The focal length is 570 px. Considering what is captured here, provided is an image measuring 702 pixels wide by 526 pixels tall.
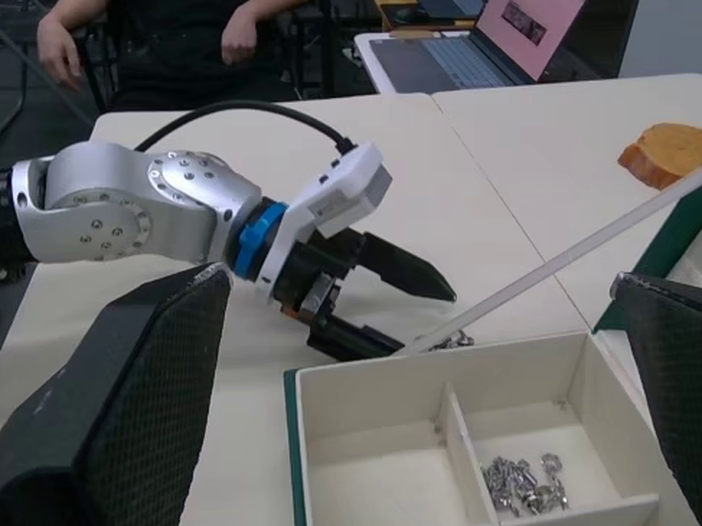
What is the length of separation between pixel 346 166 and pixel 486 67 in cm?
90.8

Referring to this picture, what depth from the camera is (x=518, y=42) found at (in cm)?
104.4

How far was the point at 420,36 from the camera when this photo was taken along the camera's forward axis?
4.086ft

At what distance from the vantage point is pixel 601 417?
293mm

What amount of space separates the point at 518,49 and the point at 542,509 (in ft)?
3.118

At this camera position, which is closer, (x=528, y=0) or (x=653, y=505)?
(x=653, y=505)

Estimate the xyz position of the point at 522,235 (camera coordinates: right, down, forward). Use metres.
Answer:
(0.143, -0.023, 0.462)

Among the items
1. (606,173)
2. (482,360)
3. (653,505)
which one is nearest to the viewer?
(653,505)

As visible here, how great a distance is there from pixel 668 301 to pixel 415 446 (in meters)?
0.248

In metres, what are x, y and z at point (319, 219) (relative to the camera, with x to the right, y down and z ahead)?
(-0.017, -0.024, 0.309)

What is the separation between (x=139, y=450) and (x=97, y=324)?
18 mm

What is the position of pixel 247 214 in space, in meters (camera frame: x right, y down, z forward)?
(-0.060, -0.029, 0.333)

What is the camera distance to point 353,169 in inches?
11.67

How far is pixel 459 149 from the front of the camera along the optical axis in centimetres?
57.6

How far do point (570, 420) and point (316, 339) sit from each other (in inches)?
6.01

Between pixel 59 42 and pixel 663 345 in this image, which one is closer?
pixel 663 345

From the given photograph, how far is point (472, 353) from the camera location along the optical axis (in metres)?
0.298

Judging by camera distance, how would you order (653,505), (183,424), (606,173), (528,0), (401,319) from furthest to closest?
(528,0), (606,173), (401,319), (653,505), (183,424)

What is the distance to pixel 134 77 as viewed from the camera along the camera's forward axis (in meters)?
1.285

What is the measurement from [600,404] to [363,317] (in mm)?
160

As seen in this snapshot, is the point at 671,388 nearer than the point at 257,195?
Yes

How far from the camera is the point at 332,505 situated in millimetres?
292

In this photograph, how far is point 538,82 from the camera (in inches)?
38.31
